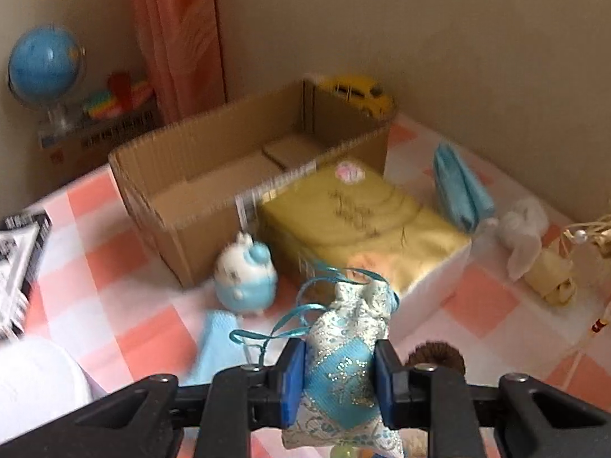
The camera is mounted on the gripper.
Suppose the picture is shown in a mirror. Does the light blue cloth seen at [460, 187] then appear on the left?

yes

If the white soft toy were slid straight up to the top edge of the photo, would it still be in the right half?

yes

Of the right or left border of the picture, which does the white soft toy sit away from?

left

